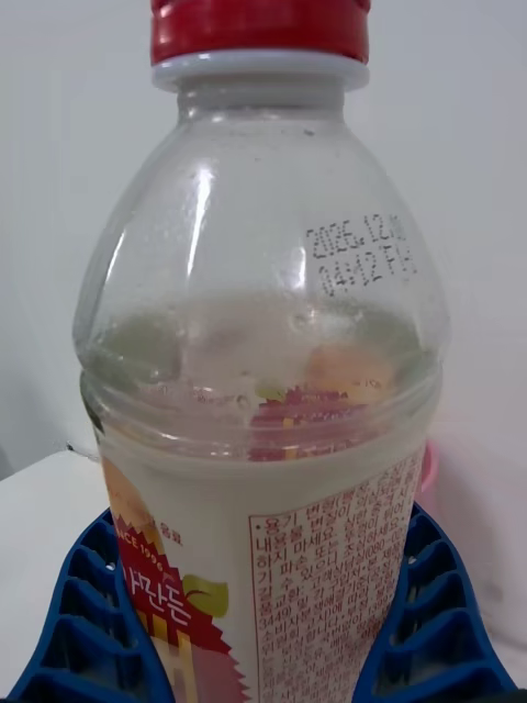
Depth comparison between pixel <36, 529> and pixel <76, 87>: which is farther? pixel <36, 529>
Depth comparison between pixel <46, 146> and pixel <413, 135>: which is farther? pixel <46, 146>
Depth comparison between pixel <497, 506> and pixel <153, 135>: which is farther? pixel <153, 135>
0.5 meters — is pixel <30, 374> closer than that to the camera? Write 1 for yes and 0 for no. 0
